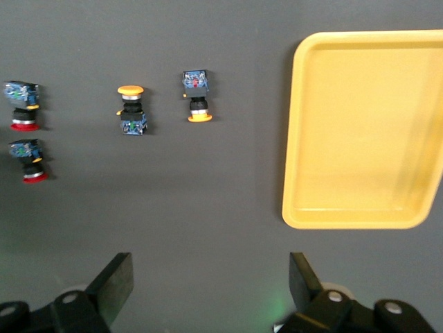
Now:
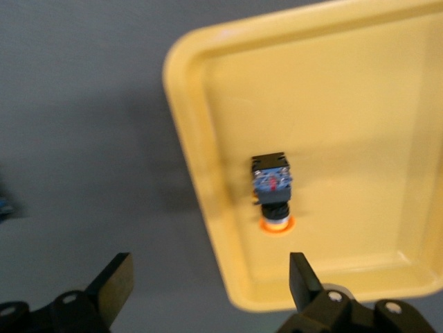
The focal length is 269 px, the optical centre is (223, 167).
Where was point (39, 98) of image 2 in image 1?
[205, 56]
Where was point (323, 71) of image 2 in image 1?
[371, 69]
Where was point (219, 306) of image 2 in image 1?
[266, 228]
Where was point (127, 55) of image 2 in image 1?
[267, 40]
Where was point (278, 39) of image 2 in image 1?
[353, 47]
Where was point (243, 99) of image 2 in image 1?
[324, 77]
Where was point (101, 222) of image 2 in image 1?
[208, 146]
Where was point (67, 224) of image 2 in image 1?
[184, 145]
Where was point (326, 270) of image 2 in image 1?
[345, 206]
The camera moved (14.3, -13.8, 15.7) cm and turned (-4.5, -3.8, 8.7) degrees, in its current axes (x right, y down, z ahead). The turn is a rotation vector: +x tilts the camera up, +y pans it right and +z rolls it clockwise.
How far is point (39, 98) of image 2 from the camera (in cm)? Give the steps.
In image 1: (205, 56)
Lens distortion: small
Without the rotation = (205, 56) rotated by (4.5, 3.8, -8.7) degrees = (204, 34)
Shift in x = 204 - 39 = 165 px
Pixels from centre = 204 - 223 = -19 px
Depth = (focal length * move right - pixels from centre * move ahead) / shift = (269 * 14.3 - (-19) * 15.7) / 165 = (3846.7 - (-298.3)) / 165 = 4145 / 165 = 25.1 cm
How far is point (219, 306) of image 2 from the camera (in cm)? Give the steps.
In image 1: (266, 228)
Lens distortion: small
Without the rotation = (266, 228) rotated by (4.5, 3.8, -8.7) degrees = (291, 198)
Shift in y = 198 - 306 = -108 px
Pixels from centre = 198 - 167 = 31 px
Depth = (focal length * move down - pixels from centre * move ahead) / shift = (269 * (-13.8) - 31 * 15.7) / (-108) = (-3712.2 - 486.7) / (-108) = -4198.9 / (-108) = 38.9 cm
